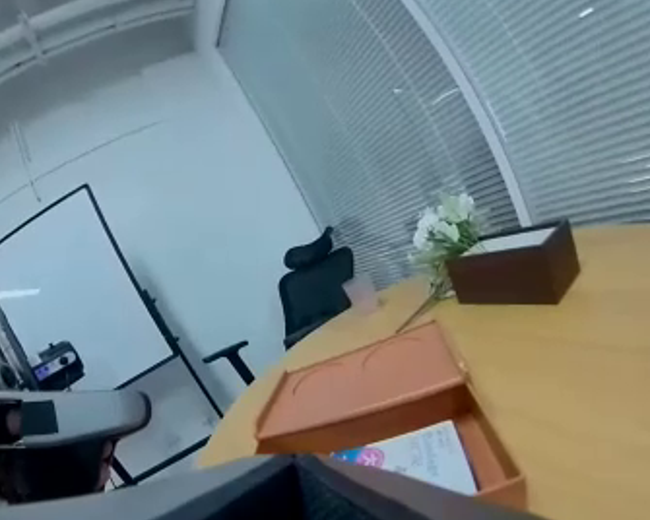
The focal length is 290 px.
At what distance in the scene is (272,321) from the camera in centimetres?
162.3

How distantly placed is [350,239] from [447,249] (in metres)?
0.94

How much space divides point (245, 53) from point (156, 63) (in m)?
0.77

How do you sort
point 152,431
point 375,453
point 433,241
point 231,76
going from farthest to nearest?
point 231,76 > point 152,431 > point 433,241 > point 375,453

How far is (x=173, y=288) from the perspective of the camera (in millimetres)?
1466

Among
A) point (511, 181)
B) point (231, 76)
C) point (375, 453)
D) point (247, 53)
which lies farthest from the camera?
point (231, 76)

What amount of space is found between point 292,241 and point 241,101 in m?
0.91

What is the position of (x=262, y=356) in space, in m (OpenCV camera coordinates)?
(-0.350, 0.543, 1.577)

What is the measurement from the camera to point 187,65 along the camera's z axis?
5.692ft

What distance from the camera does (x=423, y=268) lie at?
2.105 ft

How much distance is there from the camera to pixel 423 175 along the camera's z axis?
3.299ft

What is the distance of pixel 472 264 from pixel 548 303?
0.14 metres

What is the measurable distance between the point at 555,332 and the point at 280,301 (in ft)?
4.72

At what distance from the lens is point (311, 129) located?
4.455 ft

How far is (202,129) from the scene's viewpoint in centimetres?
166.2

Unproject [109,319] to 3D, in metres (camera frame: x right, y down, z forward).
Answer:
(-0.917, 0.227, 1.040)

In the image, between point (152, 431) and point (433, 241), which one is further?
point (152, 431)

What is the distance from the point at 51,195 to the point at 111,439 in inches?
75.78

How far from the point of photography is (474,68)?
2.315ft

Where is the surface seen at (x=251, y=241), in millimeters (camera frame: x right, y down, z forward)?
(-414, -110, 1636)

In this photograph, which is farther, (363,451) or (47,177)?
(47,177)

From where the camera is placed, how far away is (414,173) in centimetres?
103.3

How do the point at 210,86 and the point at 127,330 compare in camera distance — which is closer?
the point at 127,330
